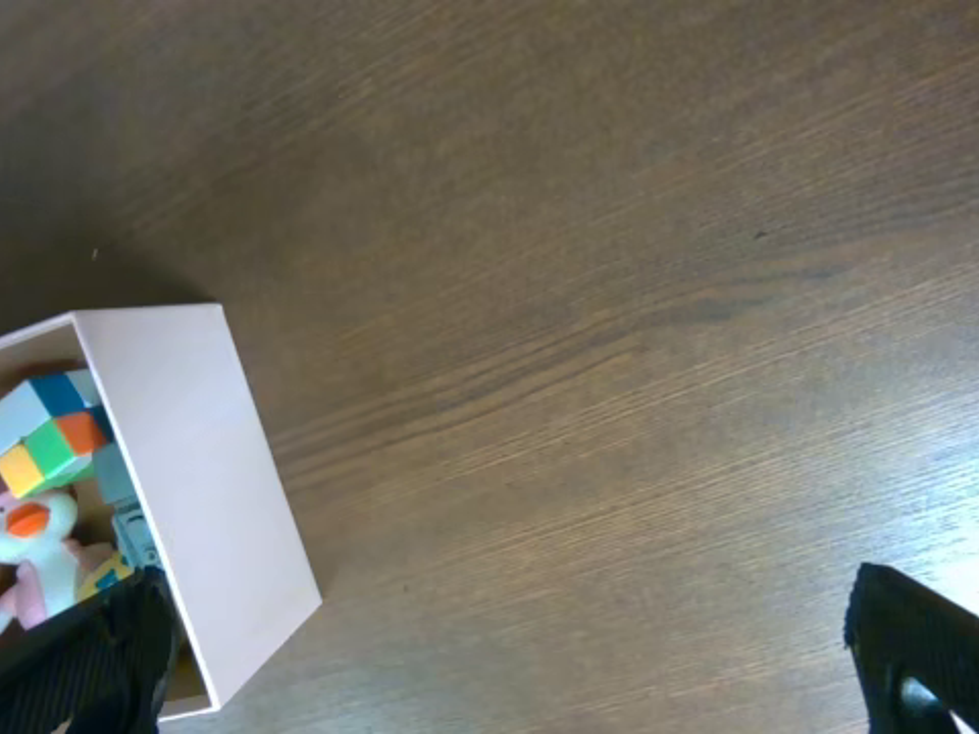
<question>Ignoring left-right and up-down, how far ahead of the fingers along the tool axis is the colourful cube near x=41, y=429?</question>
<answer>23.1 cm</answer>
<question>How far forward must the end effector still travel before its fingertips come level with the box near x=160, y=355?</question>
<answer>23.3 cm</answer>
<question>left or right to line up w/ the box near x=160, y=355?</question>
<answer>Left</answer>
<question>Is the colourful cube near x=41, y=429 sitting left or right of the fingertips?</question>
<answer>Left</answer>
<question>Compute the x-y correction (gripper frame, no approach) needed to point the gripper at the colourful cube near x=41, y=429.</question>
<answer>Left: 24.5 cm, then down: 10.6 cm</answer>
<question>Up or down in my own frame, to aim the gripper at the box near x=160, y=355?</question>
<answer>Down</answer>
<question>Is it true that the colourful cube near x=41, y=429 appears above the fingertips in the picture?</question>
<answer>Yes</answer>
